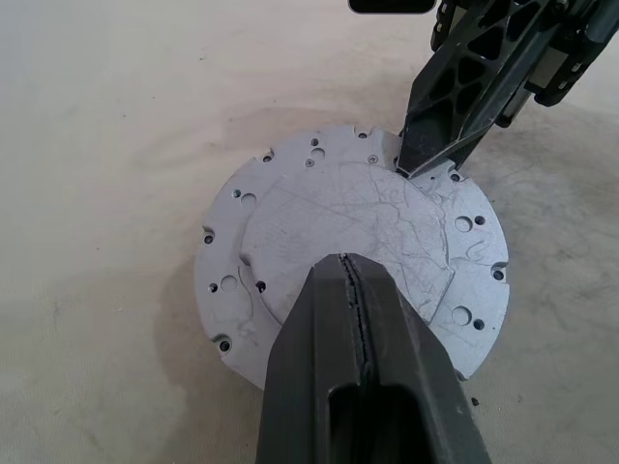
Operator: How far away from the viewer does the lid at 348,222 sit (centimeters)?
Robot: 11.6 centimeters from the camera.
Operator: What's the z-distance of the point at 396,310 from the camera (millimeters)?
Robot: 67 millimeters.
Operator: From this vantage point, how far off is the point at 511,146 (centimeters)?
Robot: Its depth is about 19.6 centimeters.
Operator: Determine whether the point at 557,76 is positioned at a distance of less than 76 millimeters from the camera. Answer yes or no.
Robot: no
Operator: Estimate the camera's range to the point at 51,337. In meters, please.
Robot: Maybe 0.131 meters.
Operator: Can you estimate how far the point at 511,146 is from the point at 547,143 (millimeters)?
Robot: Straight line: 21 millimeters.
